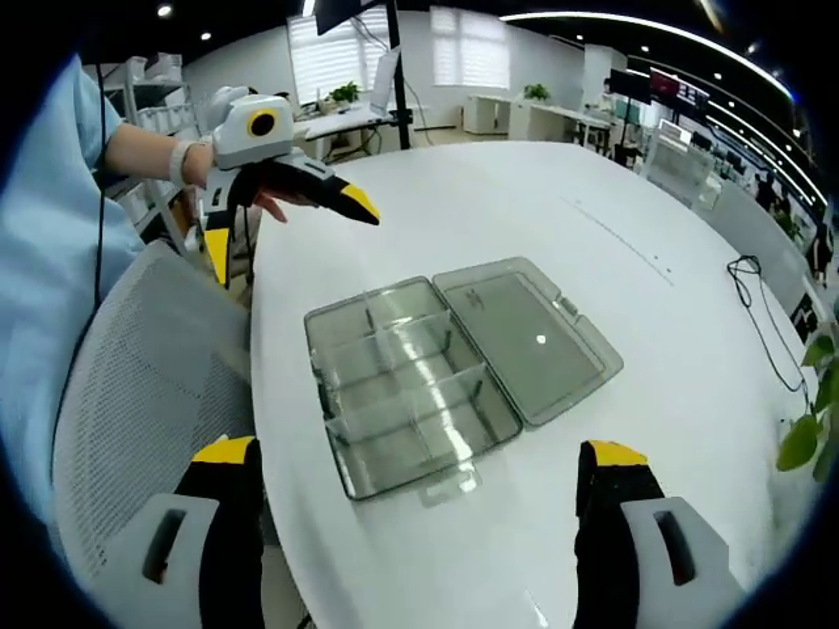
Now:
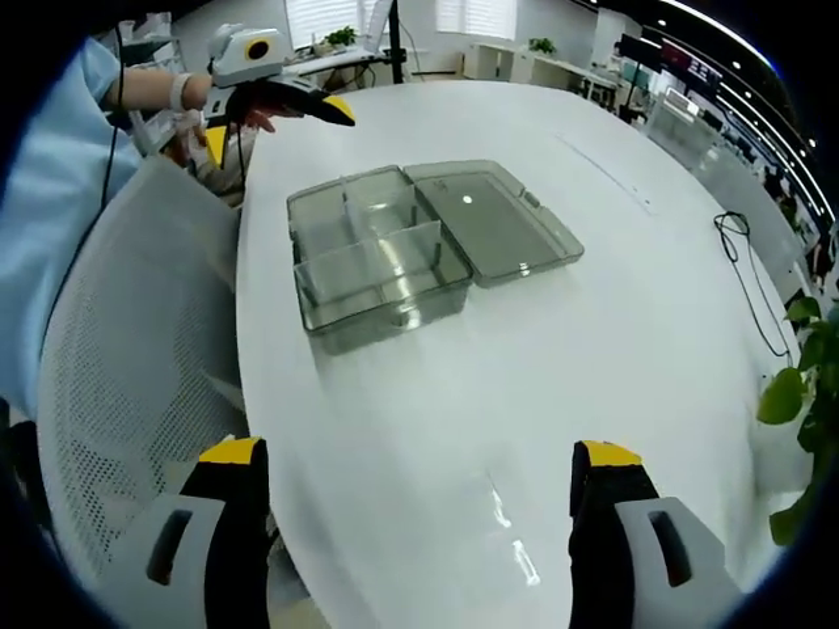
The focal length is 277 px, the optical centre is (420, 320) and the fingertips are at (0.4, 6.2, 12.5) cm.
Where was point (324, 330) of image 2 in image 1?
[368, 499]
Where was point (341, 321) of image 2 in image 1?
[386, 491]
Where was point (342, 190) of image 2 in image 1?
[365, 306]
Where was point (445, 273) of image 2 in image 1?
[491, 419]
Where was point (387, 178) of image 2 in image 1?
[415, 293]
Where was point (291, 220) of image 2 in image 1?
[312, 349]
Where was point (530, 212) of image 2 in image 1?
[568, 323]
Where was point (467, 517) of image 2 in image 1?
out of view
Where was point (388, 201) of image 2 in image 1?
[418, 318]
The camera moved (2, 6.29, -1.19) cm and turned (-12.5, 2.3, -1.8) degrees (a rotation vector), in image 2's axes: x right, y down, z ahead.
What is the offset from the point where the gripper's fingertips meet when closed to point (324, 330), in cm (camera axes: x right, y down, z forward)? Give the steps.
Same point in image 1: (368, 499)
Lens distortion: too large to triangulate
Estimated depth ≈ 16.7 cm
Right of the camera ≈ -6.0 cm
Down from the camera ≈ 0.6 cm
From the fingertips = (right, down, depth) - fingertips = (-6.0, 0.6, 16.7) - (0.4, 6.2, 12.5) = (-6.4, -5.6, 4.2) cm
If I closed now, would that point be between the fingertips? no
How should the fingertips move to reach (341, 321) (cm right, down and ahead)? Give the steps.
Same point in image 1: (386, 491)
Lens distortion: too large to triangulate
Estimated depth ≈ 16.8 cm
Right of the camera = (x - centre x) × depth / focal length = (341 - 420) × 16.8 / 277 = -4.8 cm
Down from the camera = (y - centre y) × depth / focal length = (321 - 320) × 16.8 / 277 = 0.1 cm
From the fingertips = (right, down, depth) - fingertips = (-4.8, 0.1, 16.8) - (0.4, 6.2, 12.5) = (-5.2, -6.1, 4.3) cm
If I closed now, would that point be between the fingertips? no
